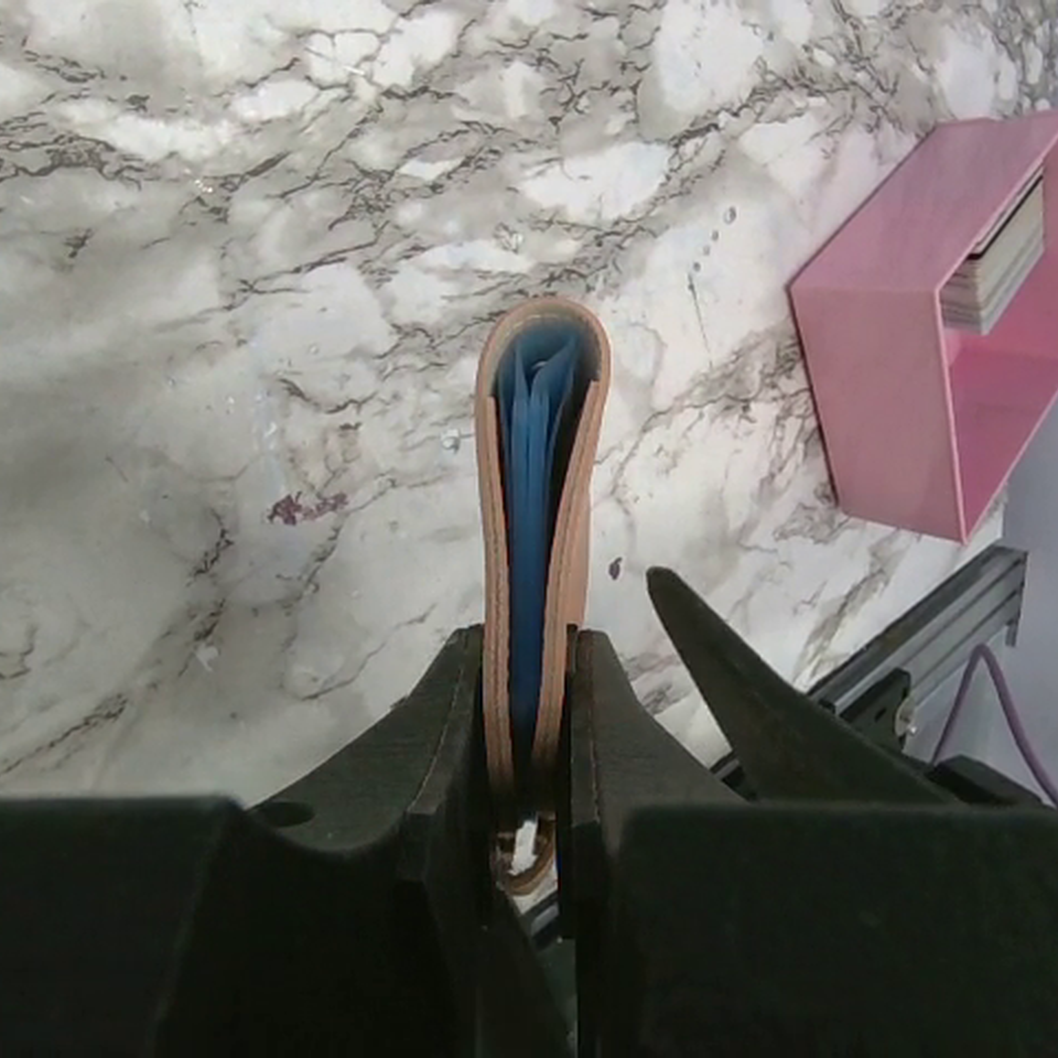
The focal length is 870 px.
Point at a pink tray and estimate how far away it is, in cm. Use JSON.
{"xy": [931, 408], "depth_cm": 39.3}
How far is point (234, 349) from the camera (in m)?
0.23
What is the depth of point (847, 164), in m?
0.42
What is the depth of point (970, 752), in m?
0.78
